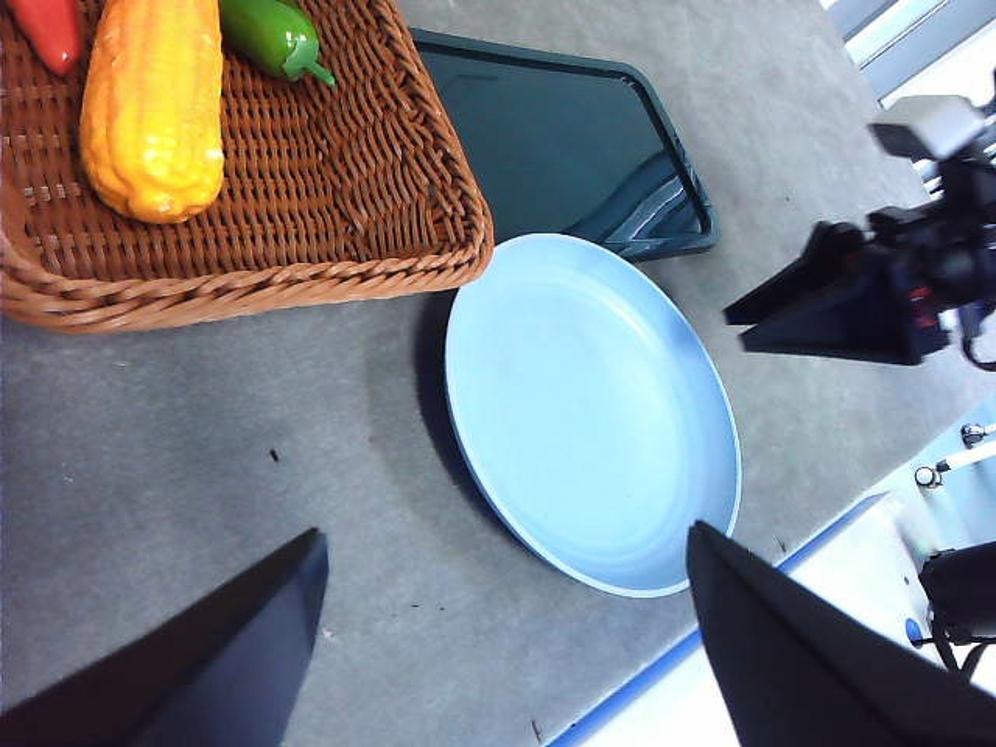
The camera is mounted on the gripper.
Is the corn neither right of the centre nor in the exact middle of the photo? Answer in JSON.
=> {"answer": "yes"}
For the corn to come late in a sideways sweep across the picture, which side should the sweep start on, left or right? Answer in JSON.
=> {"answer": "right"}
